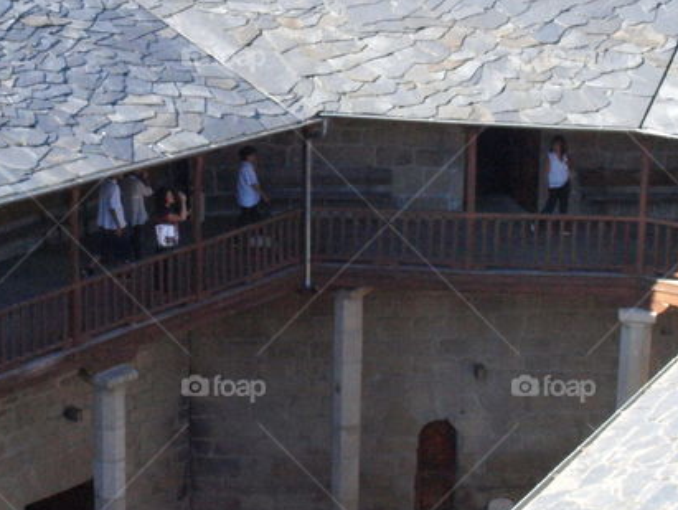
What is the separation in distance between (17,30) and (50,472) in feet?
17.6

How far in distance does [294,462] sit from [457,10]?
6.26 metres

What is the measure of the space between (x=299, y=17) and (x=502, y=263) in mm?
3679

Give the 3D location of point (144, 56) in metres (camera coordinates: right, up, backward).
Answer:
(-2.12, 2.16, -19.41)

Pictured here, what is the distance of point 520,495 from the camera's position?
2318 centimetres

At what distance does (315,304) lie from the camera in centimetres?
2237

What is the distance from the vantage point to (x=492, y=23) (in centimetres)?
2062

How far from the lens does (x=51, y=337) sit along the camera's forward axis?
59.4 ft

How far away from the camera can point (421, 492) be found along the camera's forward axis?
922 inches

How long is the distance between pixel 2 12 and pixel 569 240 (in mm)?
7132

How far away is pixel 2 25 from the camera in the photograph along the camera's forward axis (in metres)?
19.0

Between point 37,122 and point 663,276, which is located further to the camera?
point 663,276

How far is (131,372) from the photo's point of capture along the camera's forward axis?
1909cm

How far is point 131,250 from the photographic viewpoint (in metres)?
20.0

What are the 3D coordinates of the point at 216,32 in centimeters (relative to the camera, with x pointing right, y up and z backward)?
(-139, 254, -2032)

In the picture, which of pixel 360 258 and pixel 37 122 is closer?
pixel 37 122

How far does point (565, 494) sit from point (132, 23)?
30.8 ft

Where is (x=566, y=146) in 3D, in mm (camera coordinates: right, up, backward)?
(2725, 1313, -21743)

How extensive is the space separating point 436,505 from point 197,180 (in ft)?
22.1

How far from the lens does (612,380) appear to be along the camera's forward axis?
22.5 m
